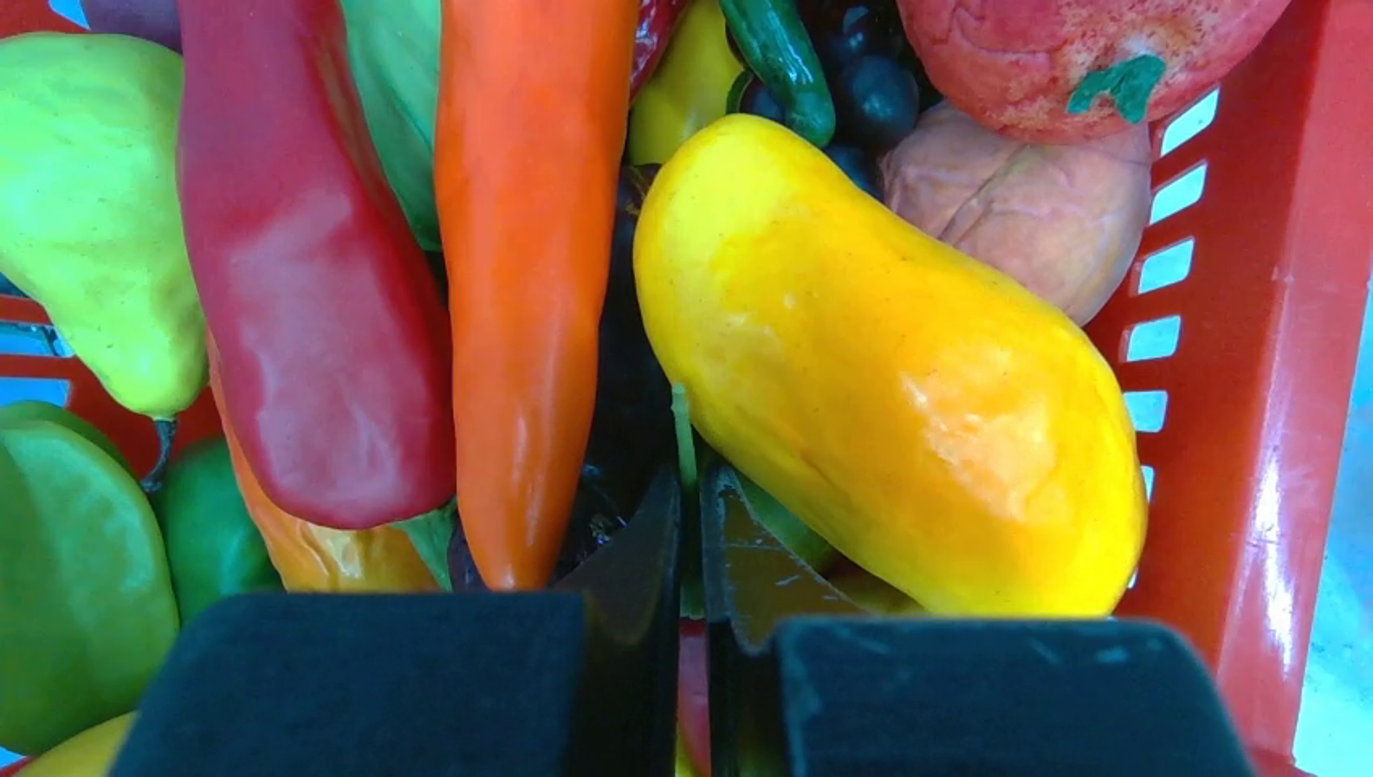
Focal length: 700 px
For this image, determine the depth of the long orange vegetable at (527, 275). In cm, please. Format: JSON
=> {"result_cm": 12.7}
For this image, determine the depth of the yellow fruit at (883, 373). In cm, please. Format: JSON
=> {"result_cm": 11.5}
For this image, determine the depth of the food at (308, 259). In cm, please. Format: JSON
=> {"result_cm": 12.8}
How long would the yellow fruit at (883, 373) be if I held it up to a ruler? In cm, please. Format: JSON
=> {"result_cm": 10.8}
